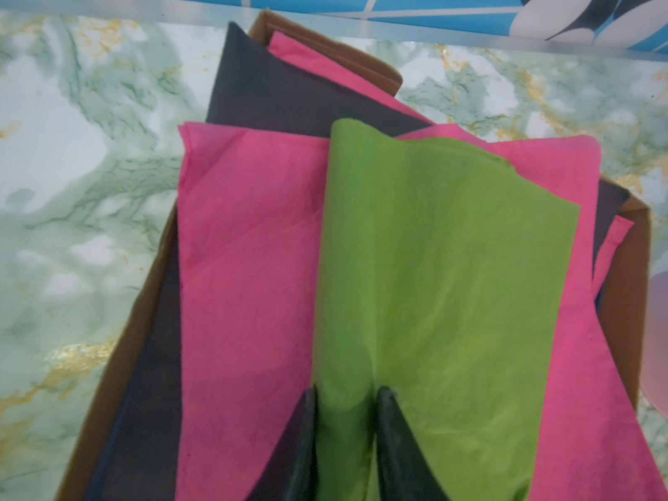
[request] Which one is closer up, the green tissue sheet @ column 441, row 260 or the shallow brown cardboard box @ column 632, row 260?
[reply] The green tissue sheet
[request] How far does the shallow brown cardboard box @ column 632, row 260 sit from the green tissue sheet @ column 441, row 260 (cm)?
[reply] 12.3cm
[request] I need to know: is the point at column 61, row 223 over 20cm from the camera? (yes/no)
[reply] No
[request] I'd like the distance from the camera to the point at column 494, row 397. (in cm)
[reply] 10.5cm
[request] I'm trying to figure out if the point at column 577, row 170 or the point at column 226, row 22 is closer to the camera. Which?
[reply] The point at column 577, row 170
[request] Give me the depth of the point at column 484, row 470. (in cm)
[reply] 10.5cm
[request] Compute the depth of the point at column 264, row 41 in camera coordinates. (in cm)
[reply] 11.0cm
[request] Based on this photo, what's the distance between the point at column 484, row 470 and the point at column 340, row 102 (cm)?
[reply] 14.5cm
